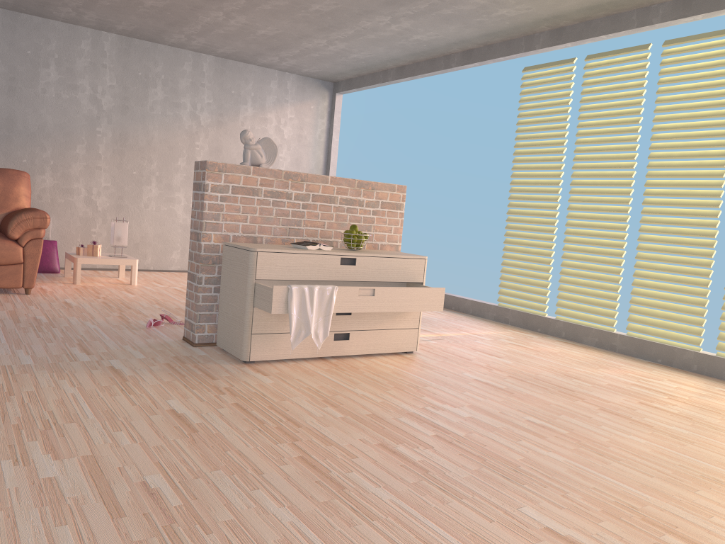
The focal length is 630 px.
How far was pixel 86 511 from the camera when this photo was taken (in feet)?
5.37

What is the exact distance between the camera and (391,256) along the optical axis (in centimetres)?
371

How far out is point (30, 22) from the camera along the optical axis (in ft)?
20.0

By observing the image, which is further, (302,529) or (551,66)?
(551,66)

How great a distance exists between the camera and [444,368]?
359cm

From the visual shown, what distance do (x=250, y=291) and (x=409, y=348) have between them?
3.73 feet

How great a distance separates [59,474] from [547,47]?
15.7ft

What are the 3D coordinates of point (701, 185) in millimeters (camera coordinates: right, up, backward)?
(2223, 569, -4119)

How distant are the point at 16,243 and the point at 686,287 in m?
4.81

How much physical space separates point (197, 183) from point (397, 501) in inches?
92.9

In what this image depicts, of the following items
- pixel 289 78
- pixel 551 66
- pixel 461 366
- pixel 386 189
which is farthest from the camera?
pixel 289 78

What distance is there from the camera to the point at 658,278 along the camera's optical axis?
4.35 m

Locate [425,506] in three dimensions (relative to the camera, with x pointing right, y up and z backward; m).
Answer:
(0.18, -0.69, -1.84)

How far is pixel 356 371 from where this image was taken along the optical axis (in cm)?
335

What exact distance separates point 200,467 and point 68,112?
551cm

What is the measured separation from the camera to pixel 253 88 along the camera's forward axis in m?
7.41

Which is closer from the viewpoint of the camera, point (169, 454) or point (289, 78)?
point (169, 454)

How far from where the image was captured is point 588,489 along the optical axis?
2.07 m

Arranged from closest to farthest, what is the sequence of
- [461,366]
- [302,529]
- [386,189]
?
[302,529], [461,366], [386,189]

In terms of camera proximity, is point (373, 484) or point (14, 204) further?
point (14, 204)

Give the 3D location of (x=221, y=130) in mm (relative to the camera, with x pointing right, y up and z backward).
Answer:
(-1634, 1634, -7262)

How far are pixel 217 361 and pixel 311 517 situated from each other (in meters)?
1.72

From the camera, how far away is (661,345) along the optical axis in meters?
4.29
